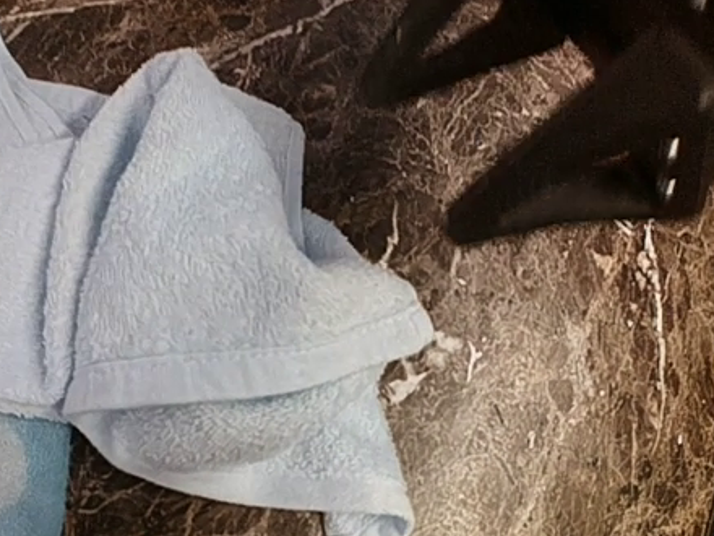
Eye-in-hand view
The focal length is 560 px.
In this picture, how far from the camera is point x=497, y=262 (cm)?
Point x=497, y=262 sits about 26.9 cm away.
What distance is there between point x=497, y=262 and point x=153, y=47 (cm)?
It's about 20.7 cm.
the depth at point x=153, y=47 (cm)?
The depth is 26.4 cm.
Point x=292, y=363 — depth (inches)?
It's roughly 6.3 in from the lens.
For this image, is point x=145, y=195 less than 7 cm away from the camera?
no
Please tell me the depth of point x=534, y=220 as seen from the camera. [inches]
Its depth is about 5.8 in.
